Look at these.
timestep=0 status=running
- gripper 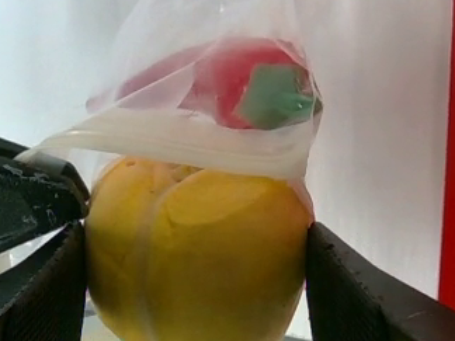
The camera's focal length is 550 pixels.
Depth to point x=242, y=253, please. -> 13.1 cm
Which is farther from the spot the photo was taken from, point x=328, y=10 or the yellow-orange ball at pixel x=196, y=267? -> Point x=328, y=10
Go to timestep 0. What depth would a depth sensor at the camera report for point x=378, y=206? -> 26.8 cm
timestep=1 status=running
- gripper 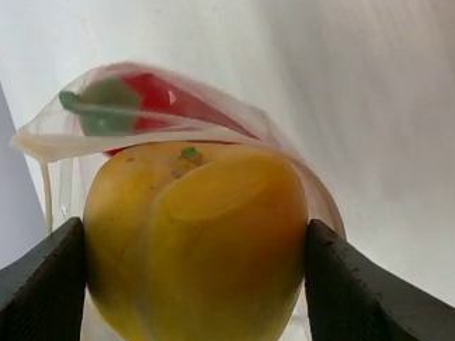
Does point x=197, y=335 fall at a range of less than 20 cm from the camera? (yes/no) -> Yes
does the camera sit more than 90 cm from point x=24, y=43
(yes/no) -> No
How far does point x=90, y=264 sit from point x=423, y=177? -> 19.2 cm
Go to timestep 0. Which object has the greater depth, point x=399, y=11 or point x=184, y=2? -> Point x=184, y=2
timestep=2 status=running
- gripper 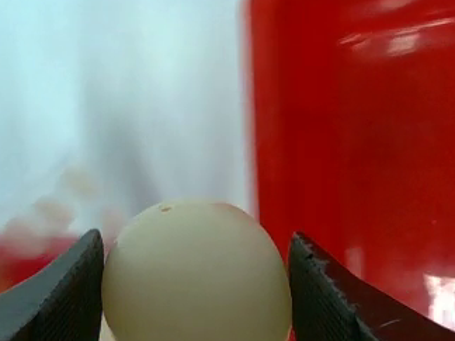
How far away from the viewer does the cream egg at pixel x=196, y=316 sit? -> 12.8 cm
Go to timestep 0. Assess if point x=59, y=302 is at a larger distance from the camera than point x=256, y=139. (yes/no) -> No
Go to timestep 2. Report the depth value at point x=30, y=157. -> 37.8 cm
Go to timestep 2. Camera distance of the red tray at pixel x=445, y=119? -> 25.8 cm
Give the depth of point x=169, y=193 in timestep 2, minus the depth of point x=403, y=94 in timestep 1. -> 6.0 cm
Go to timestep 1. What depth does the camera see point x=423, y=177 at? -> 27.5 cm
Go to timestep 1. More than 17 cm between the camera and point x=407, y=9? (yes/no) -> Yes
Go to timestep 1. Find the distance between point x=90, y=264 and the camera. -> 13.8 cm
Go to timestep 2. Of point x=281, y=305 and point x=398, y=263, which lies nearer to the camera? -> Point x=281, y=305
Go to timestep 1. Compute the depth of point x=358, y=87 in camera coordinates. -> 29.4 cm
